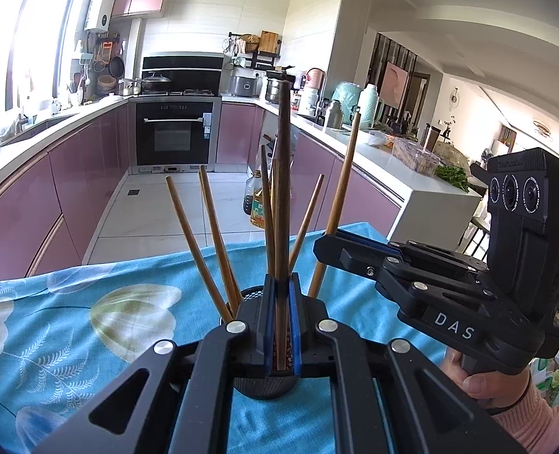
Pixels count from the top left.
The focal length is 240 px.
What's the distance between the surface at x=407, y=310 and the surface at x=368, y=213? 73 cm
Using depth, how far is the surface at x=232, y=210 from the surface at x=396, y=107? 323 cm
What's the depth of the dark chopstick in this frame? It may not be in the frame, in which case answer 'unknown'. 10 cm
